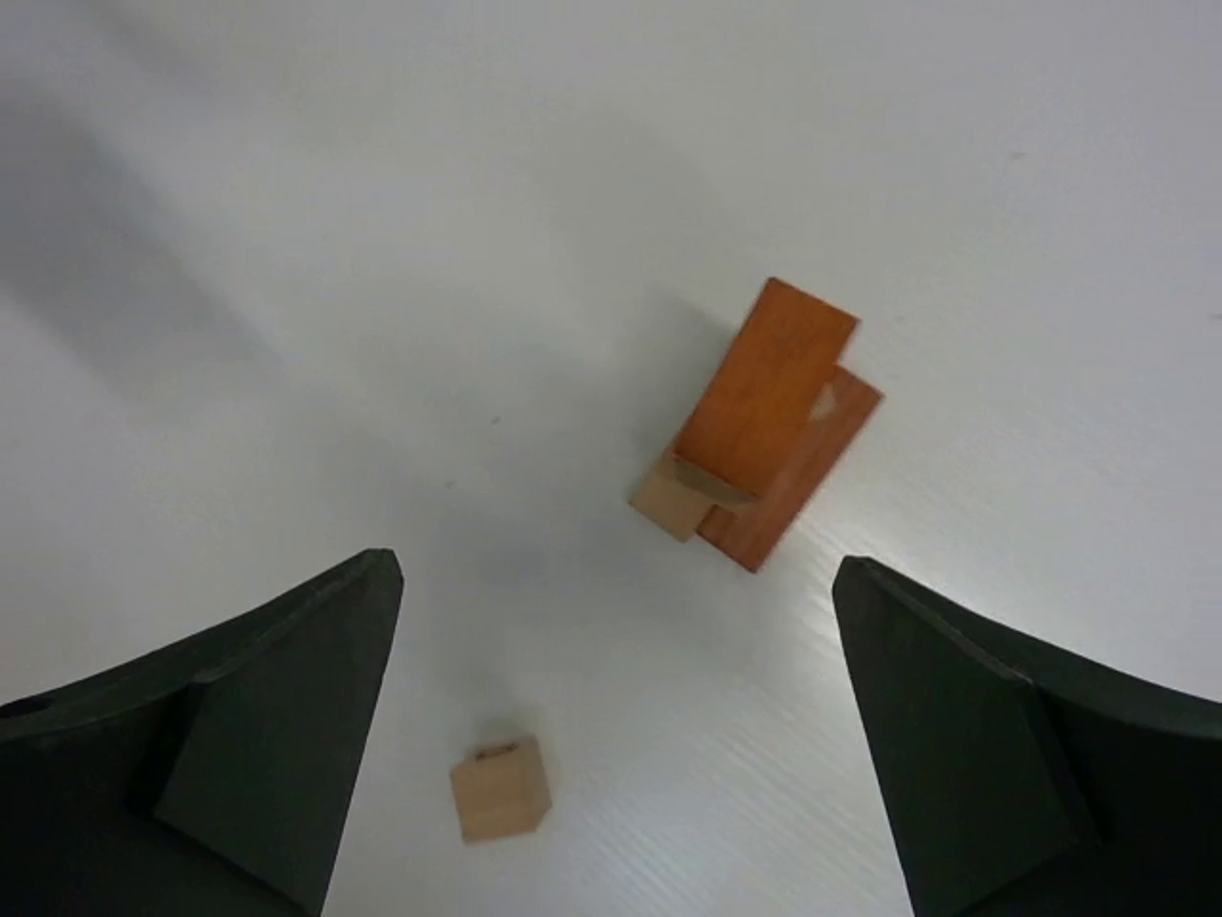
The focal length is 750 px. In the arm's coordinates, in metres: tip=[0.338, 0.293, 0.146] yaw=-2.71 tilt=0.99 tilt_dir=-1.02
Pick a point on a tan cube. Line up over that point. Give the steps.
Tan cube: pixel (503, 797)
Where the gripper would land: (682, 567)
Error right in the picture ≈ -0.067 m
Error up in the picture ≈ -0.087 m
Picture right, in the arm's axes = (cos(yaw), sin(yaw)) = (cos(-2.71), sin(-2.71)) = (-0.908, -0.418)
Picture up, in the arm's axes = (-sin(yaw), cos(yaw)) = (0.418, -0.908)
Move = error right · picture right + error up · picture up = -0.067 · (-0.908, -0.418) + (-0.087) · (0.418, -0.908) = (0.024, 0.107) m
New position = tip + move = (0.338, 0.293) + (0.024, 0.107) = (0.362, 0.400) m
Distance to move = √(0.024² + 0.107²) = 0.110 m
Lined up to begin with (within 0.02 m)? 0.110 ≥ 0.02, so no
